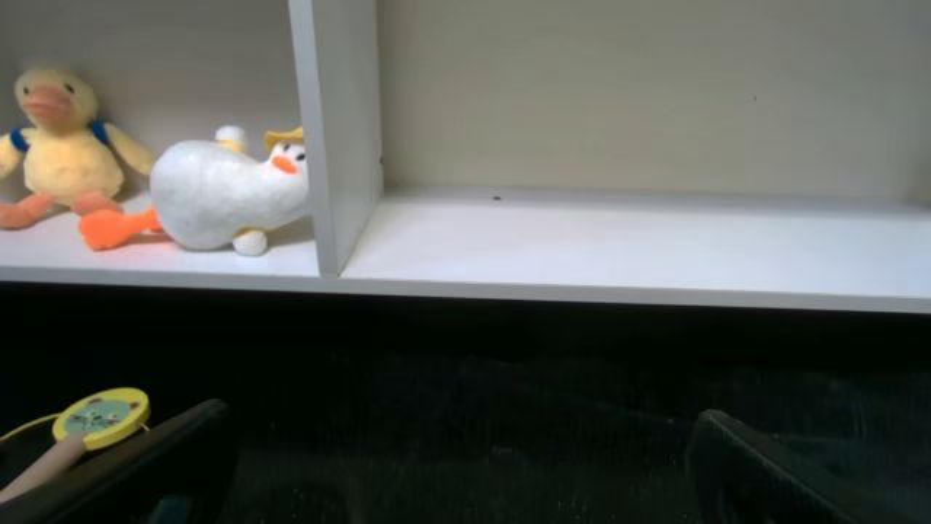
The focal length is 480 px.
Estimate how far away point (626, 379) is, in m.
0.355
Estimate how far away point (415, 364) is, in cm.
37.0
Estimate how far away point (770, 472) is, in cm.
7.4
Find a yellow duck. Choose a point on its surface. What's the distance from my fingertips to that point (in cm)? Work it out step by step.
Where the fingertips would meet: pixel (464, 413), depth ≈ 9.9 cm
Yellow duck: pixel (73, 169), depth ≈ 37.6 cm
Forward = object depth - fingertip depth = 37.6 - 9.9 = 27.7 cm
Right of the fingertips ≈ -31.0 cm
Down from the fingertips ≈ -10.8 cm
Distance = sqrt(forward^2 + right^2 + down^2) = sqrt(27.7^2 + (-31.0)^2 + (-10.8)^2) = 43.0 cm
